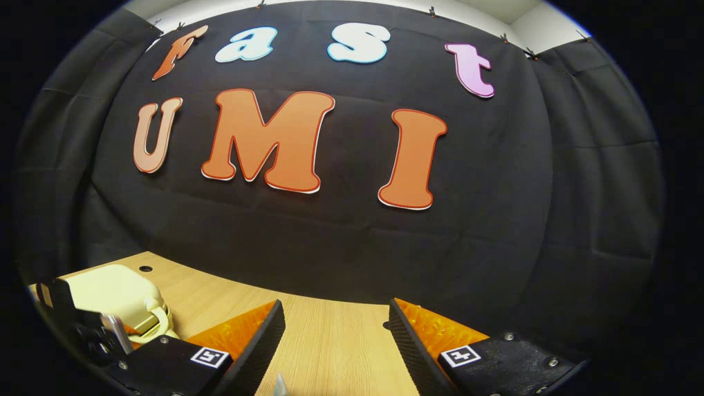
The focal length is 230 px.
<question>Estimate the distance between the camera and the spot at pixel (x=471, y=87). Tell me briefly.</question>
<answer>The spot at pixel (x=471, y=87) sits 57.1 cm from the camera.</answer>
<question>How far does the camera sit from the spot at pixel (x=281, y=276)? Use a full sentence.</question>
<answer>In this image, the depth of the spot at pixel (x=281, y=276) is roughly 62.4 cm.</answer>
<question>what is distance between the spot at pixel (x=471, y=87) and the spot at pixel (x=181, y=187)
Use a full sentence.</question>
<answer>The distance separating the spot at pixel (x=471, y=87) and the spot at pixel (x=181, y=187) is roughly 101.2 cm.</answer>
